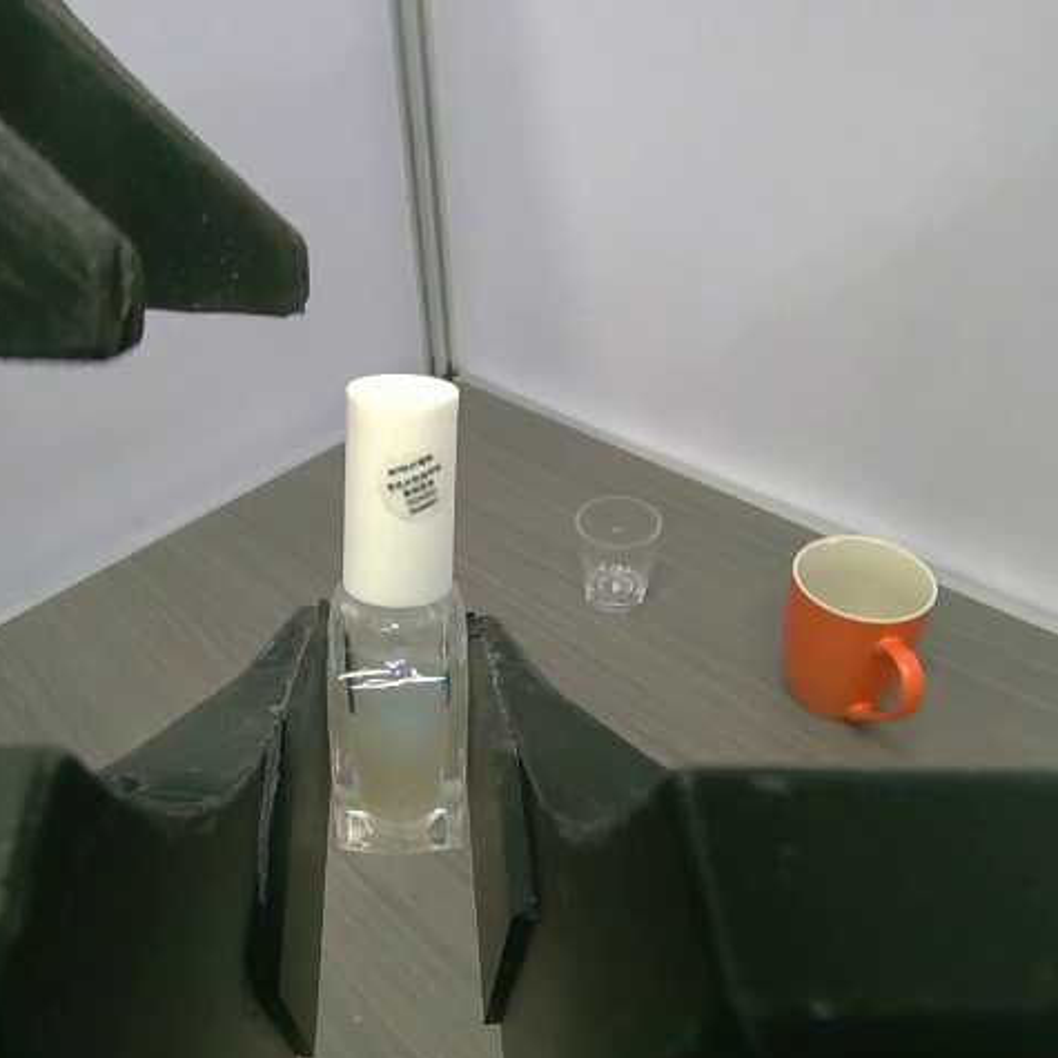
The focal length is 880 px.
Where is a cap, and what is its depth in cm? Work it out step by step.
Location: (399, 511)
Edge pixels: (398, 607), (402, 375)
Apparent span = √((402 - 398)² + (607 - 375)²) = 232 px
Real span ≈ 3.2 cm
Depth = focal length · real span / apparent span = 880 · 3.2 / 232 = 12.1 cm
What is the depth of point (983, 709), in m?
0.57
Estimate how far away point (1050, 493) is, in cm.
61.6
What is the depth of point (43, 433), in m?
0.77
